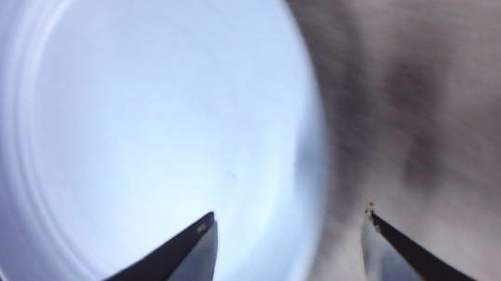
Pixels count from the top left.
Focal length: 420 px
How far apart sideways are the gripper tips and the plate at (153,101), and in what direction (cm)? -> 6.3 centimetres to the left
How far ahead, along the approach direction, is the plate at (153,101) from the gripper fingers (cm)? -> 8.2 centimetres
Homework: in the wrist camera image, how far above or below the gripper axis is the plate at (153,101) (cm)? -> 2.0 centimetres up
